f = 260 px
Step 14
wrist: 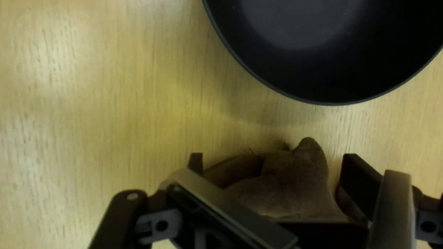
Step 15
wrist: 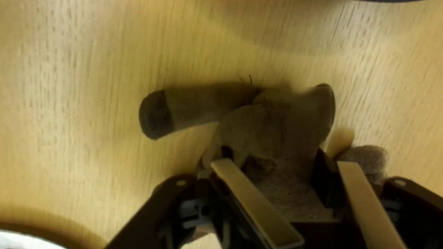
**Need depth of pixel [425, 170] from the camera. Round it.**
22 cm

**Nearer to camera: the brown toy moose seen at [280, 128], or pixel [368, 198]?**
Pixel [368, 198]

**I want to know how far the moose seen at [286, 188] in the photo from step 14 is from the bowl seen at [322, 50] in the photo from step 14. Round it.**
11 cm

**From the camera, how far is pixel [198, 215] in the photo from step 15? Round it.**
11 cm

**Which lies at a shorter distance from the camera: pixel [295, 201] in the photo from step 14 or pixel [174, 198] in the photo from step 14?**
Pixel [174, 198] in the photo from step 14

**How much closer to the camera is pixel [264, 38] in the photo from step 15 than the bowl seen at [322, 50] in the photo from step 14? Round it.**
3 cm

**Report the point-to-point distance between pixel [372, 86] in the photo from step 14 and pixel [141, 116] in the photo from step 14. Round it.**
16 cm

